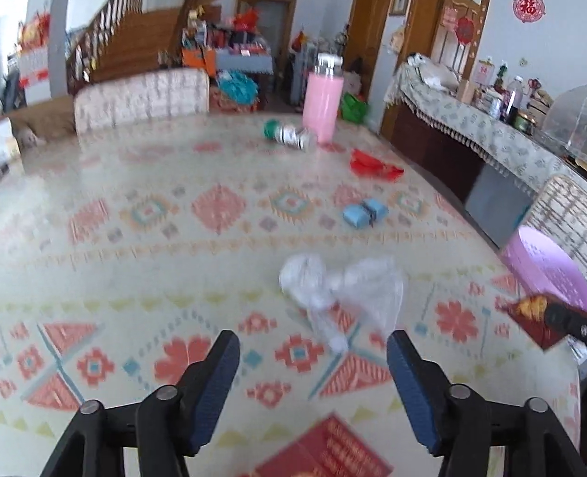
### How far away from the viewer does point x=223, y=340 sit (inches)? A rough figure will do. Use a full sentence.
In this image, the depth of point x=223, y=340 is roughly 4 inches.

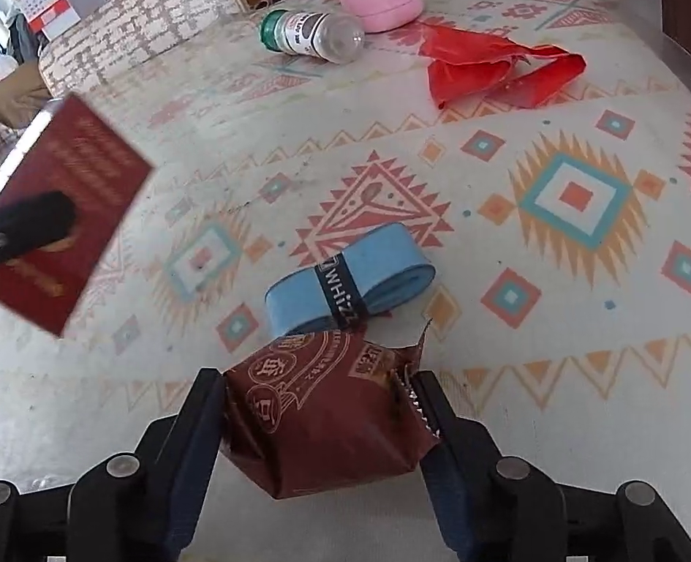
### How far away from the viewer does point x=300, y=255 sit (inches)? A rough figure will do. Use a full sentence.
In this image, the depth of point x=300, y=255 is roughly 8 inches.

